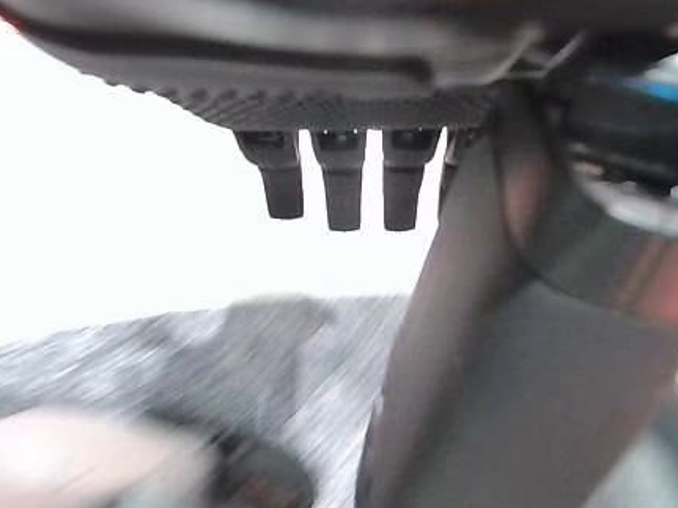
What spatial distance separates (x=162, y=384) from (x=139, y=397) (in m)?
0.02

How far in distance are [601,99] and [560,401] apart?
3.4cm

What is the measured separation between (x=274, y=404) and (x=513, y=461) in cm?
45.0

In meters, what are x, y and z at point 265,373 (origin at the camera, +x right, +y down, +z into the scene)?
(-0.073, 0.121, 0.497)

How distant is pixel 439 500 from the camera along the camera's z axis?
0.242 ft

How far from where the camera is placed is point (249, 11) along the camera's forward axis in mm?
51

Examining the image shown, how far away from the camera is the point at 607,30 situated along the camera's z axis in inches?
1.86

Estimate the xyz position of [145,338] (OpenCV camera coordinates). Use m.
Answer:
(-0.185, 0.082, 0.485)

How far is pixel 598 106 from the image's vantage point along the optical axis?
4.8cm

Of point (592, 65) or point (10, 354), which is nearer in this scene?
point (592, 65)

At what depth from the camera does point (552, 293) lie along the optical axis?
0.05m

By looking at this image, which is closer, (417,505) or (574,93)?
(574,93)

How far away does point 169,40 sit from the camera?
0.06 metres

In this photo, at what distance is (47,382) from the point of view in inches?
17.85

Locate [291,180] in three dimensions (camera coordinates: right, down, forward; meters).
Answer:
(-0.015, -0.024, 0.158)

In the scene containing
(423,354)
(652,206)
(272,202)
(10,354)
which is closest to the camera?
(652,206)

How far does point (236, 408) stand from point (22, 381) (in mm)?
184

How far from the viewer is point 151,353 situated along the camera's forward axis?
48.3 centimetres

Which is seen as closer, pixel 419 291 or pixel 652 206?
pixel 652 206

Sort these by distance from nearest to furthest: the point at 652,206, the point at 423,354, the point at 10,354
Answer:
the point at 652,206
the point at 423,354
the point at 10,354

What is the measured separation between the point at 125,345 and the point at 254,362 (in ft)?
0.40

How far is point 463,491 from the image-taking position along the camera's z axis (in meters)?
0.07

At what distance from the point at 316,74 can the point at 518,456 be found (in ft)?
0.18
